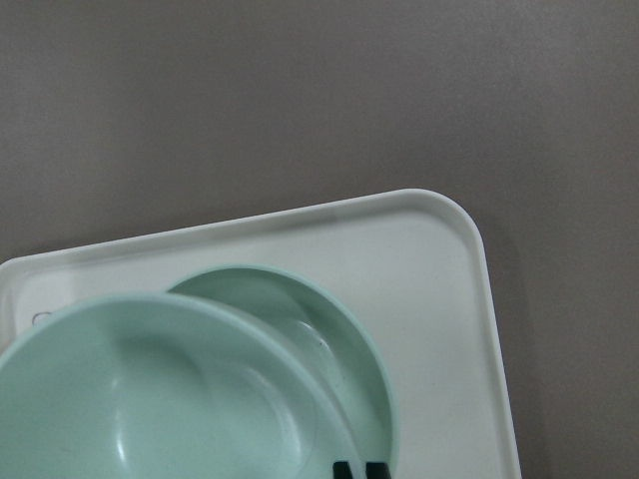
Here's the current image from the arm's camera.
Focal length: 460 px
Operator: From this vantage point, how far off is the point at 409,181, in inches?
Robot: about 9.5 in
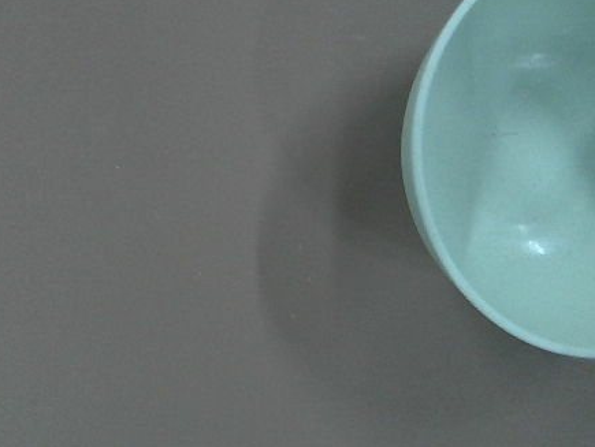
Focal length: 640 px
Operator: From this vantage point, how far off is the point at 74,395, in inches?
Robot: about 9.1 in
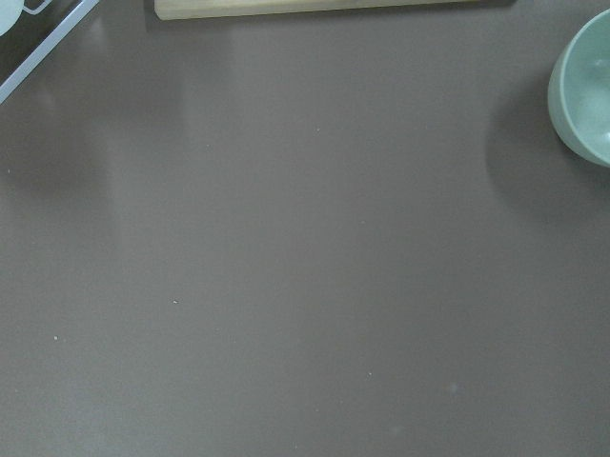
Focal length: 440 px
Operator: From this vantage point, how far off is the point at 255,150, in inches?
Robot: about 15.6 in
